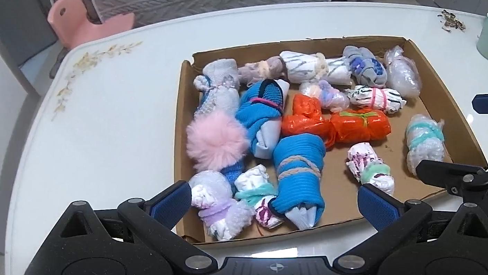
Q1. Could a parallel gripper set to 30 millimeters close around the fluffy pink pompom?
A1. no

Q2. Between the fluffy pink pompom at 216,139 and the shallow cardboard box at 339,187, what's the distance in millimetres?
A2. approx. 129 millimeters

Q3. Give me the depth of the shallow cardboard box. Answer in millimetres.
A3. approx. 251 millimeters

Q4. Guess how far the fluffy pink pompom is from the lens. Answer in millimetres.
A4. approx. 228 millimeters

